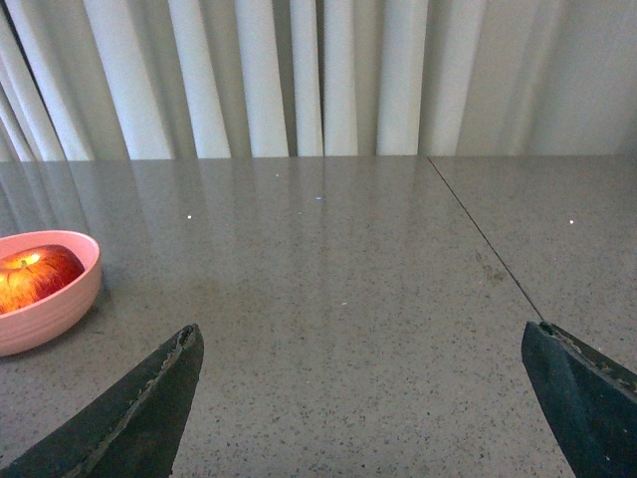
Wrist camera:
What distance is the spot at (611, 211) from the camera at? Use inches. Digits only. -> 20.2
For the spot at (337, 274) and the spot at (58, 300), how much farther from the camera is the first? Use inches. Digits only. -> 4.5
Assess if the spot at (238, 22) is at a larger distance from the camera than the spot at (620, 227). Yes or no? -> yes
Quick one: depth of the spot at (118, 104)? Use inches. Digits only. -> 26.7
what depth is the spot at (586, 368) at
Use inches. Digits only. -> 3.1
